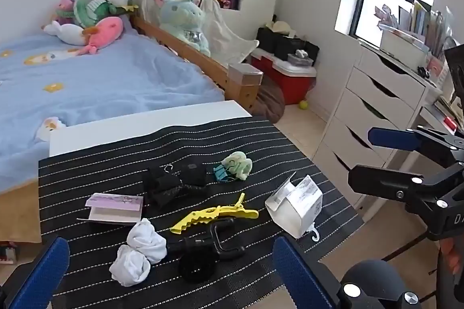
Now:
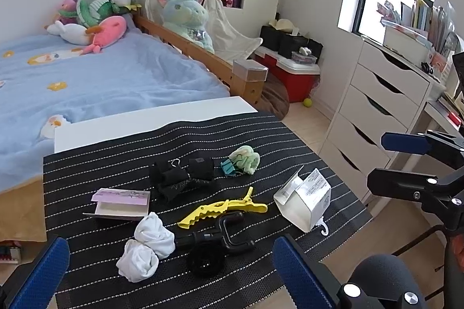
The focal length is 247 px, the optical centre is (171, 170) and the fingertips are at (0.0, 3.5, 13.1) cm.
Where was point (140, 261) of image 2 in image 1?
[132, 266]
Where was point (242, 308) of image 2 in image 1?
out of view
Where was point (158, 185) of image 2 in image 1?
[150, 191]
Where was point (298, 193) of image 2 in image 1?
[289, 200]
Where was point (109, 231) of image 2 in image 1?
[102, 236]
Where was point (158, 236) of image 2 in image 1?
[150, 242]
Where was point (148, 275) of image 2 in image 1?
[139, 280]
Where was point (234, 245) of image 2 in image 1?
[225, 251]
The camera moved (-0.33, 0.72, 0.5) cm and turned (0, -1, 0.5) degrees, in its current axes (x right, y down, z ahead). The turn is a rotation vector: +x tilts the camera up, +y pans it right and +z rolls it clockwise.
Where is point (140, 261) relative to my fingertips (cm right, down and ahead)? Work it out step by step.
Same point in image 1: (132, 266)
Lens distortion: small
With the camera's turn undone = (132, 266) rotated by (0, 1, -0.5) degrees = (137, 266)
Disparity in y = 266 − 261 = 5 px, too small to triangulate
Depth by eye ≈ 20.1 cm
Right of the camera ≈ -2.6 cm
Down from the camera ≈ 7.8 cm
From the fingertips = (right, down, depth) − fingertips = (-2.6, 7.8, 20.1) − (0.0, 3.5, 13.1) = (-2.6, 4.3, 7.0) cm
Is that point where the fingertips would close? no
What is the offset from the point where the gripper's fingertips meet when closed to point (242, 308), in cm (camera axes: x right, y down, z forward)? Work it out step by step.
Same point in image 1: out of view, so can't triangulate
Depth by eye ≈ 20.4 cm
Right of the camera ≈ 6.9 cm
Down from the camera ≈ 13.3 cm
From the fingertips = (right, down, depth) − fingertips = (6.9, 13.3, 20.4) − (0.0, 3.5, 13.1) = (6.9, 9.8, 7.3) cm
Is that point where the fingertips would close? no
